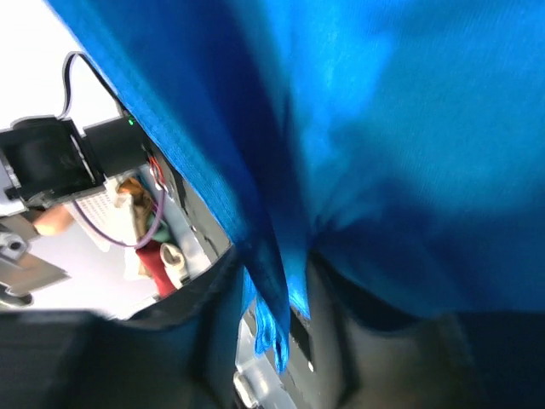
In the real scene, the point at (383, 89) and the point at (89, 303) are separated by 44.1 inches, point to point.
In the real scene, the point at (32, 187) and the point at (198, 297) are separated by 12.5 inches, point to point.
In the real scene, the point at (338, 94) and the point at (352, 171) are separated by 0.9 inches, point to point.
From the look of it, the point at (383, 89) is 3.2 inches from the camera.
From the viewpoint of this photo, the point at (203, 157) is 4.2 inches away.
Between the point at (32, 187) and the point at (89, 303), the greater distance from the camera belongs to the point at (89, 303).
From the lens, the point at (198, 297) is about 3.4 inches away.
The camera sees the point at (352, 171) at a depth of 4.1 inches.
